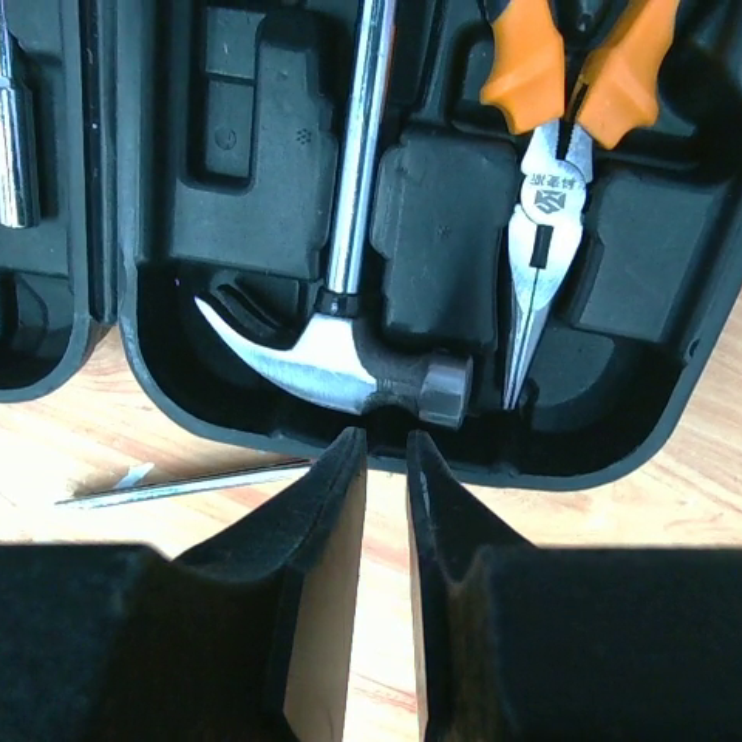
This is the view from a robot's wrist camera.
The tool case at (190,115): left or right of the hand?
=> From what I can see, left.
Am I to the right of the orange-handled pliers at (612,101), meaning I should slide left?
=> no
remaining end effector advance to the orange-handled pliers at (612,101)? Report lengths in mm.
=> I'd say 48 mm.
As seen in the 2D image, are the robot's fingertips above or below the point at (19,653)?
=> The robot's fingertips appear above the point at (19,653) in the 2D image.
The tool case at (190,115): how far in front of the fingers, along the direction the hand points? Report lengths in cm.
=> Approx. 5 cm.
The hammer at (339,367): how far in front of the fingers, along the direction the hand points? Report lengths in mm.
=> Estimated 15 mm.
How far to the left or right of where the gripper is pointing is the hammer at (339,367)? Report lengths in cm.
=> 1 cm to the left or so.
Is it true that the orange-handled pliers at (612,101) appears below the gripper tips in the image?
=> No.
